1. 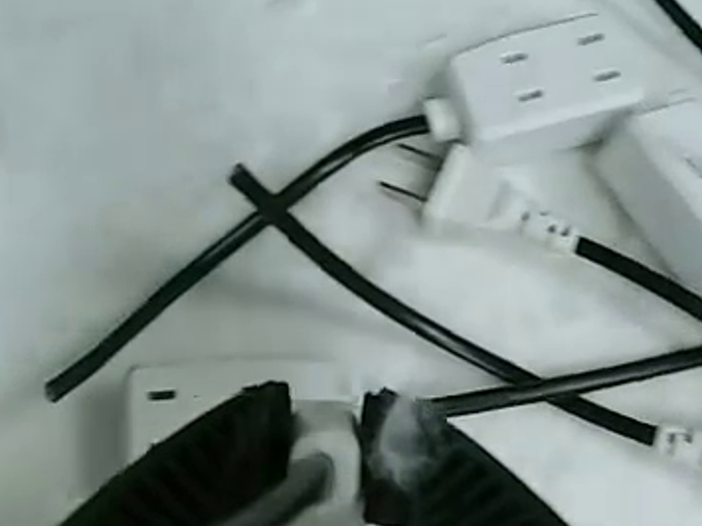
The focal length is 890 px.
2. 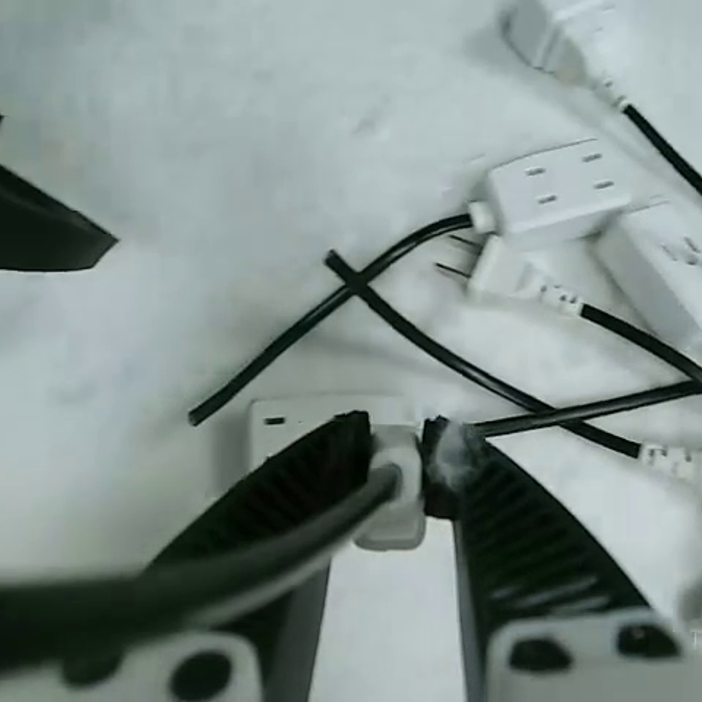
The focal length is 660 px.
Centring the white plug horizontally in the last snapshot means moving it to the left.
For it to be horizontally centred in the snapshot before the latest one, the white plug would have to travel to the left.
